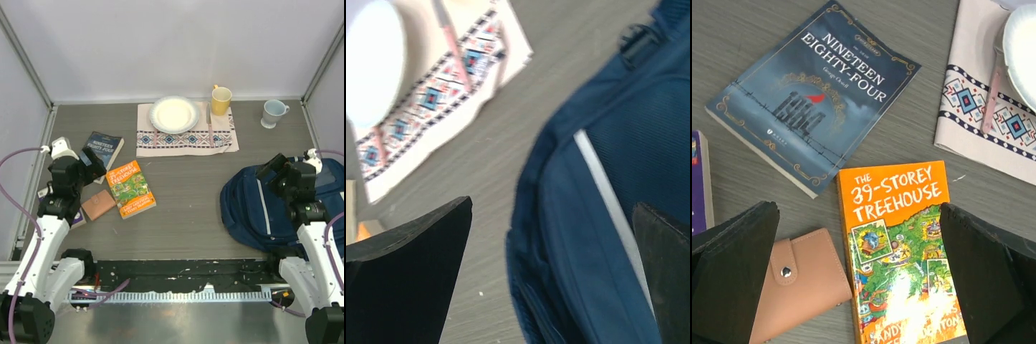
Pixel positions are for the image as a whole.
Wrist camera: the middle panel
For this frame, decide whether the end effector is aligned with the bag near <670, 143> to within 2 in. no
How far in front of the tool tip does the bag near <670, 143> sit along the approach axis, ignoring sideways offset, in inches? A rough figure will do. roughly 2 in
